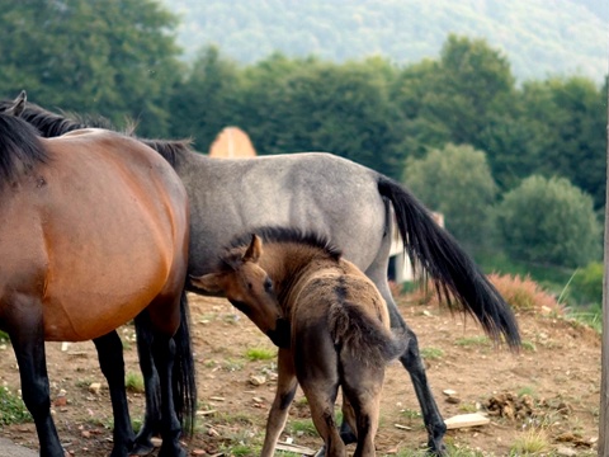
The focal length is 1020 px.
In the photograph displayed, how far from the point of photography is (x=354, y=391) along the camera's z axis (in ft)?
13.5

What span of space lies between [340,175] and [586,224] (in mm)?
31949

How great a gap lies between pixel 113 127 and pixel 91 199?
1917 mm

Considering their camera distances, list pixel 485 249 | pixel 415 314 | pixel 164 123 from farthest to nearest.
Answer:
pixel 164 123, pixel 485 249, pixel 415 314

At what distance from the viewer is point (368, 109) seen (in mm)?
47966

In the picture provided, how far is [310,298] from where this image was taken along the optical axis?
433cm

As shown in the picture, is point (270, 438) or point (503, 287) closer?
point (270, 438)

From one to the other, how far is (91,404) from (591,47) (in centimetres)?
6368

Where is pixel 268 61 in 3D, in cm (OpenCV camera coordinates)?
(-216, -998, 6106)

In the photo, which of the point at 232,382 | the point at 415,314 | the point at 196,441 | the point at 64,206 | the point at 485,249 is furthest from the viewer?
the point at 485,249

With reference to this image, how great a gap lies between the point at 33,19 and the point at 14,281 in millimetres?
50446

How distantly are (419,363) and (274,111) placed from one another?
43862 mm

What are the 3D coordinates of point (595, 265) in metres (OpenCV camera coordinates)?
(9.08, 1.17, 32.17)

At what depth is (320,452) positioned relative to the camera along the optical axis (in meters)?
5.06

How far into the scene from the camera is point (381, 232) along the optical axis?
577 cm

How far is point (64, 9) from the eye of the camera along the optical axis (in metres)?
51.9

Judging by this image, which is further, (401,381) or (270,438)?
(401,381)

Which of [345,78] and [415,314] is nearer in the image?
[415,314]

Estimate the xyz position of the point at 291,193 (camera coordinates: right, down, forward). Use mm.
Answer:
(-75, -196, 5751)

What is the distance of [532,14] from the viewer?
225 ft

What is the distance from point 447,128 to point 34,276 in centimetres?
4647

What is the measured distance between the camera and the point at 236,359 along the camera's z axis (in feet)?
22.9

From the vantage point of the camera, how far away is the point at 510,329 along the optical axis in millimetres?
5669
